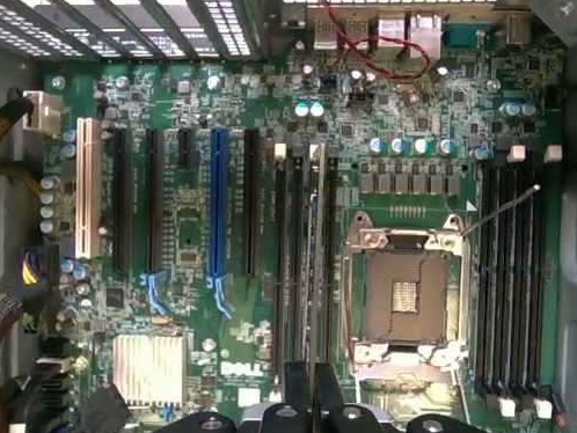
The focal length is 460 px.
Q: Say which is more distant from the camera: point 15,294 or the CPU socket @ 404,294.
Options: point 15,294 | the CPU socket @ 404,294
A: the CPU socket @ 404,294
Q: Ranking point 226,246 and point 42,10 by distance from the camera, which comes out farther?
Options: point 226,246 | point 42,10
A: point 226,246
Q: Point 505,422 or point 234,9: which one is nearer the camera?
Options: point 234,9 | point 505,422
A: point 234,9
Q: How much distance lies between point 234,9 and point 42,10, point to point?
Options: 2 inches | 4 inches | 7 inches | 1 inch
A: 4 inches
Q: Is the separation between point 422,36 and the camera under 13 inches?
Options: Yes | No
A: Yes
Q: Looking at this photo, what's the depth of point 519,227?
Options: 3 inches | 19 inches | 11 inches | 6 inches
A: 11 inches
